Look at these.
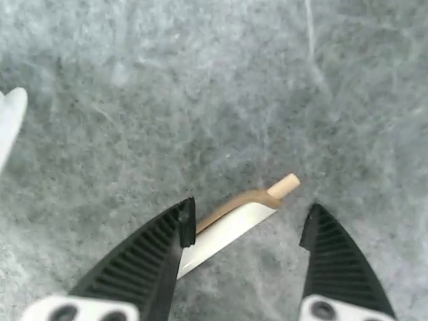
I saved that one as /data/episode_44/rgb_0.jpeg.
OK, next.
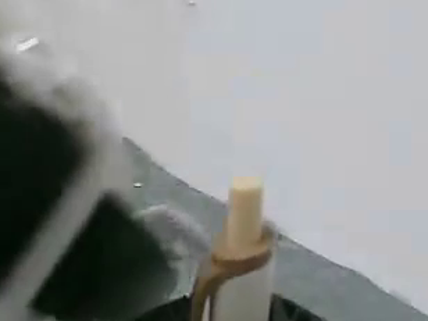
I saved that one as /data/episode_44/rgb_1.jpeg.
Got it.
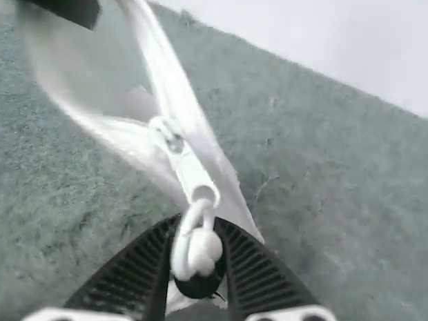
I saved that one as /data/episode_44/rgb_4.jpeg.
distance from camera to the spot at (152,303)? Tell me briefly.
Close to 8 cm.
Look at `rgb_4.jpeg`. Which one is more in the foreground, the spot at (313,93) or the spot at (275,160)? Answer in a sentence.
The spot at (275,160) is closer.
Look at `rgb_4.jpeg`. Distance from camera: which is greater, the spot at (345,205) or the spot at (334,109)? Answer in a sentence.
That would be the spot at (334,109).
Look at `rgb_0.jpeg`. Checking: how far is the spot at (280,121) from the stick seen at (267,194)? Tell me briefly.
Close to 3 cm.
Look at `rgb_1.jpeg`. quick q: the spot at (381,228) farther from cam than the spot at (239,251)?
Yes
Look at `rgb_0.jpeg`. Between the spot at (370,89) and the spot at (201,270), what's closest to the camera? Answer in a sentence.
I'd say the spot at (370,89).
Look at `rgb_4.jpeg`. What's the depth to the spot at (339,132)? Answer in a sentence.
It's 34 cm away.
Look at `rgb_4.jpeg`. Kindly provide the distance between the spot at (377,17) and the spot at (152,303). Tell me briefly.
roughly 40 cm
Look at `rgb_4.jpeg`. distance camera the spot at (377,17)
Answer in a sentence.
The spot at (377,17) sits about 35 cm away.
